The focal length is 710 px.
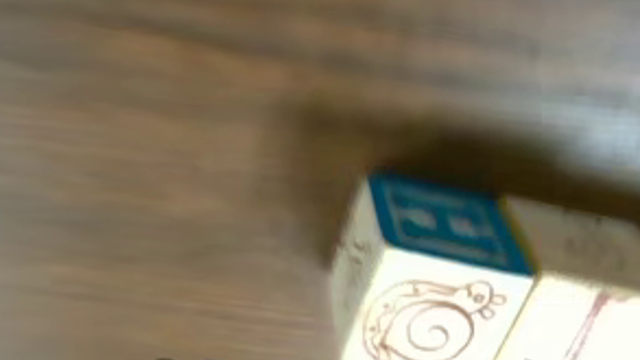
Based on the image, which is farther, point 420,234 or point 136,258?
point 136,258

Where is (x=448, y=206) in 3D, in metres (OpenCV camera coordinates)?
(0.026, 0.005, 0.157)

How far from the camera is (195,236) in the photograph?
17.0 centimetres

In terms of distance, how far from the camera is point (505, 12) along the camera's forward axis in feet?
0.487

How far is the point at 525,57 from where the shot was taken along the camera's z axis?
153mm

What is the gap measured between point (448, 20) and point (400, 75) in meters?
0.014

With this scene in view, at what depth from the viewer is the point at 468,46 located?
0.497ft

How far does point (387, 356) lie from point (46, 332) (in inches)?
3.61

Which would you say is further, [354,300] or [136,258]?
[136,258]

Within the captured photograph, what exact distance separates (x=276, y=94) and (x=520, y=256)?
5.8cm

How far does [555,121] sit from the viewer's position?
0.161 meters

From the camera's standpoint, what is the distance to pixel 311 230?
0.560ft

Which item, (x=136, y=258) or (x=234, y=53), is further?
(x=136, y=258)

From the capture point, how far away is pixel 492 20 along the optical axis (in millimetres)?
149

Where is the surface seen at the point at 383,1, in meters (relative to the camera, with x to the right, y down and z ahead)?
(0.012, -0.036, 0.145)

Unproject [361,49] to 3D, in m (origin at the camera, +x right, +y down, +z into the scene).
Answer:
(0.008, -0.027, 0.150)

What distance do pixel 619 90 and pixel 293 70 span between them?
6.7 cm

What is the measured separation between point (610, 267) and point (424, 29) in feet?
0.194

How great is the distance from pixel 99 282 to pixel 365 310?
0.071 m

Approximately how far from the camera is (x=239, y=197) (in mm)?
165

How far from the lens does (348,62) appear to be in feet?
0.496
